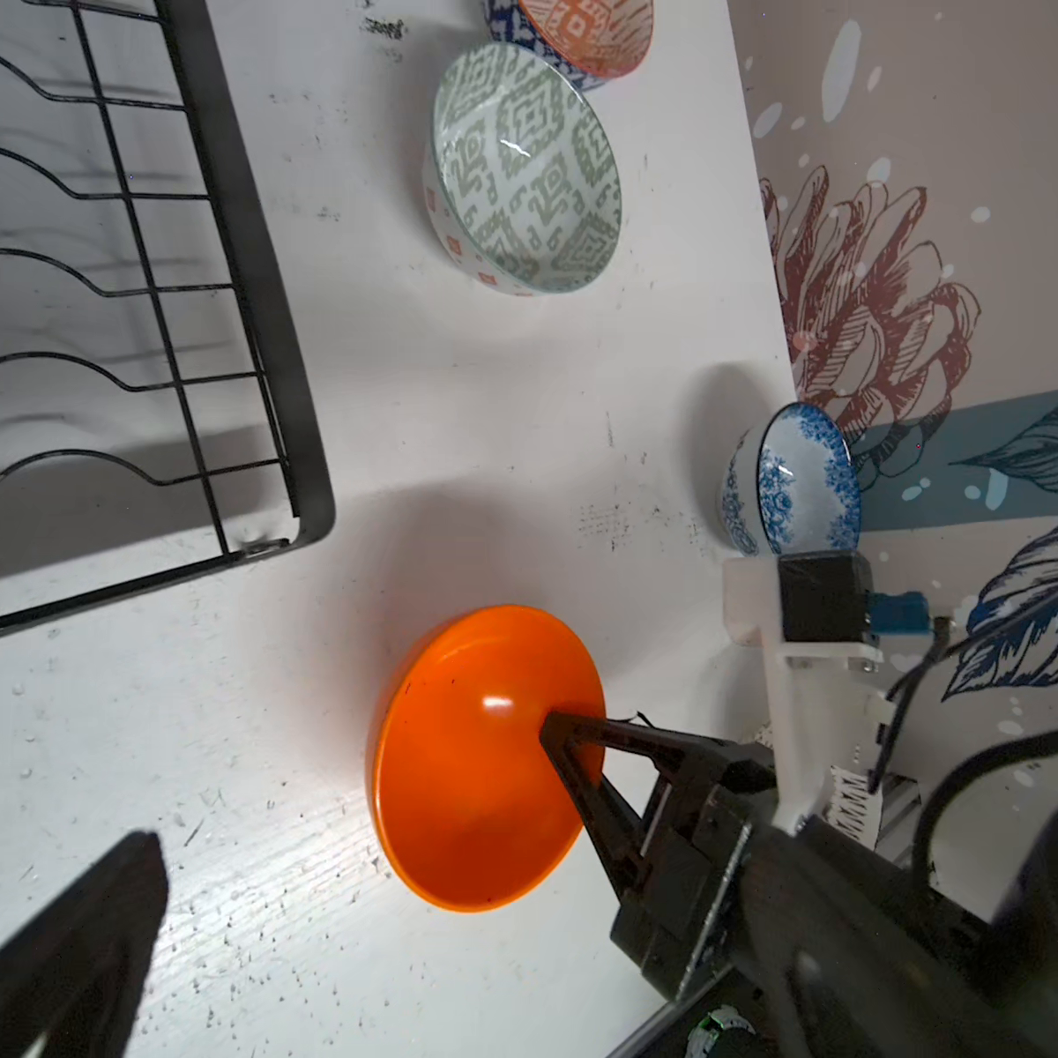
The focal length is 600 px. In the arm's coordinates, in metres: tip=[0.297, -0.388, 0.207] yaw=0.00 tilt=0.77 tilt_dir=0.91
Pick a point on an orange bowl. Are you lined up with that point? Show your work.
Orange bowl: at (475, 817)
Spot straight below the gripper: (218, 694)
Error right in the image ≈ 0.110 m
Error up in the image ≈ -0.058 m
Image right, in the arm's axes = (cos(yaw), sin(yaw)) = (cos(0.00), sin(0.00)) = (1.000, 0.000)
Image up, in the arm's axes = (-sin(yaw), cos(yaw)) = (0.000, 1.000)
Move = error right × image right + error up × image up = 0.110 × (1.000, 0.000) + (-0.058) × (0.000, 1.000) = (0.110, -0.058) m
Goal = tip + move = (0.297, -0.388) + (0.110, -0.058) = (0.407, -0.446) m
Length of the move = √(0.110² + (-0.058)²) = 0.124 m
Lined up (within 0.02 m)? 0.124 ≥ 0.02, so no
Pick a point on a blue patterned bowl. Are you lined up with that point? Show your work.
Blue patterned bowl: at (793, 490)
Spot straight below the gripper: (218, 694)
Error right in the image ≈ 0.397 m
Error up in the image ≈ 0.109 m
Image right, in the arm's axes = (cos(yaw), sin(yaw)) = (cos(0.00), sin(0.00)) = (1.000, 0.000)
Image up, in the arm's axes = (-sin(yaw), cos(yaw)) = (0.000, 1.000)
Move = error right × image right + error up × image up = 0.397 × (1.000, 0.000) + 0.109 × (0.000, 1.000) = (0.397, 0.109) m
Goal = tip + move = (0.297, -0.388) + (0.397, 0.109) = (0.694, -0.279) m
Length of the move = √(0.397² + 0.109²) = 0.412 m
Lined up (within 0.02 m)? 0.412 ≥ 0.02, so no
